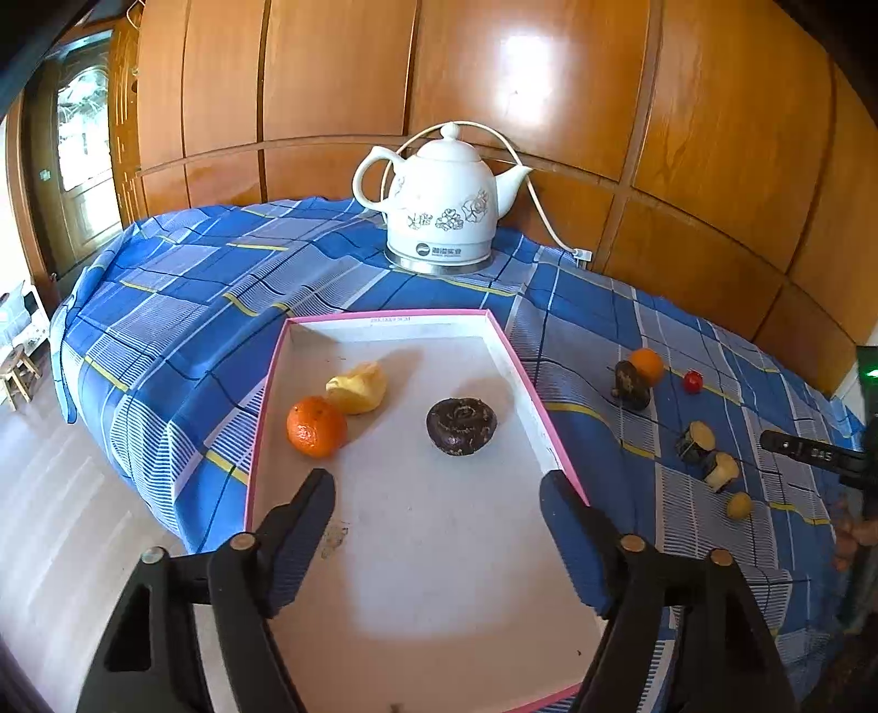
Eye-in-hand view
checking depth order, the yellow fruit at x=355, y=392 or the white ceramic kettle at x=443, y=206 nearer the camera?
yellow fruit
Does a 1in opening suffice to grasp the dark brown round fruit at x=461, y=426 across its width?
No
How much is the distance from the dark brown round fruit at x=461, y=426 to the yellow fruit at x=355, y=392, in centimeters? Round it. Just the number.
7
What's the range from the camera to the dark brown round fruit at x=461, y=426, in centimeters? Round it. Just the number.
21
